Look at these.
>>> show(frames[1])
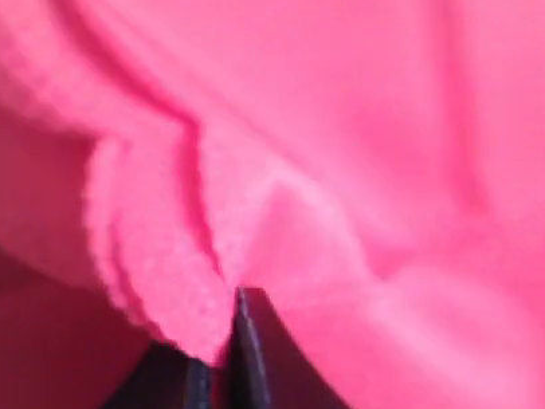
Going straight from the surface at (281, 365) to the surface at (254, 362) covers 0.4 cm.
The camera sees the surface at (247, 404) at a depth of 8.6 cm.
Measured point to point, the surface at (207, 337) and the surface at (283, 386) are 1.7 cm apart.
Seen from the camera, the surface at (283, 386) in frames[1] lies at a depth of 8.5 cm.
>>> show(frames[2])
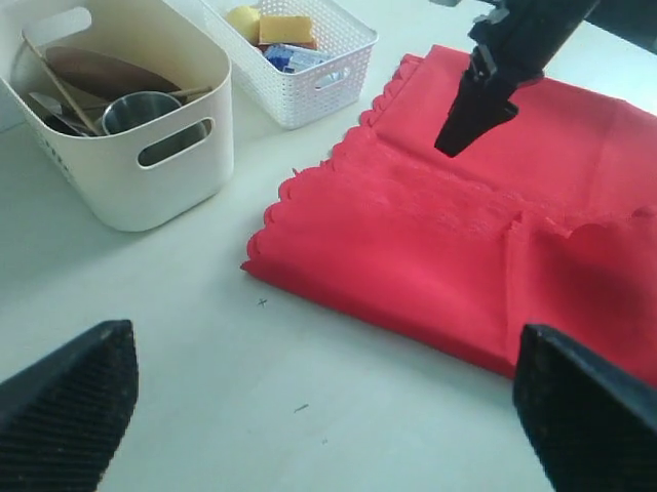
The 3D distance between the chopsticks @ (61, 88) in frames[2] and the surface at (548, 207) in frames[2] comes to 54.2 cm.
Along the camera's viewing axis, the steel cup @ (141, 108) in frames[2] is 51.3 cm out.
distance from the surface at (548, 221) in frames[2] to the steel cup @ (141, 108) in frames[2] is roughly 44.5 cm
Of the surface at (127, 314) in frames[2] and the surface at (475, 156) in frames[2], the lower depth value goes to the surface at (127, 314) in frames[2].
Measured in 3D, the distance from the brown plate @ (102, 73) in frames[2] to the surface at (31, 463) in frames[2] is 50.6 cm.
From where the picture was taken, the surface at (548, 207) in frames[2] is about 57.2 cm away.
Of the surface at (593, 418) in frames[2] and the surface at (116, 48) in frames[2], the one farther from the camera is the surface at (116, 48) in frames[2].
